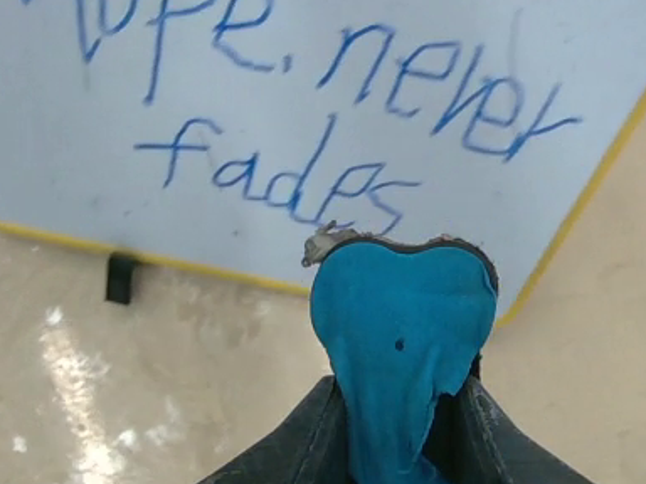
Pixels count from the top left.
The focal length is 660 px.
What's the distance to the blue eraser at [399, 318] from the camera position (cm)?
12.5
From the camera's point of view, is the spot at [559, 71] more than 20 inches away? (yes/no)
No.
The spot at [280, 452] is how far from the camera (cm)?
9.8
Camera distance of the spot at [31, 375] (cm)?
36.8
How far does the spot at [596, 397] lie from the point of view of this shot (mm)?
405
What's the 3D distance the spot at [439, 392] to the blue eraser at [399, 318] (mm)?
17
